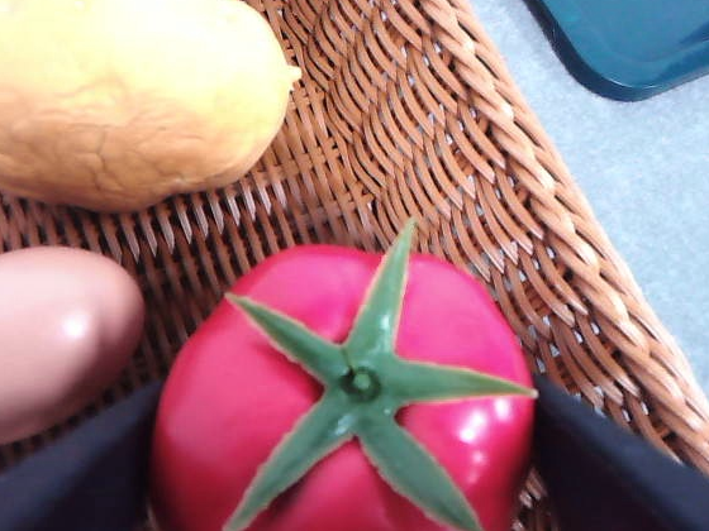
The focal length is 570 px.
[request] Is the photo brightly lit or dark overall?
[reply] Brightly lit
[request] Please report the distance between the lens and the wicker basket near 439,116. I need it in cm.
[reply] about 15.8 cm
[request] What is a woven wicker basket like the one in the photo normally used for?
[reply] Holding or carrying items
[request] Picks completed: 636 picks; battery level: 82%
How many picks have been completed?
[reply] 636 picks
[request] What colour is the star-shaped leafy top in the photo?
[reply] The star-shaped leafy top is green.
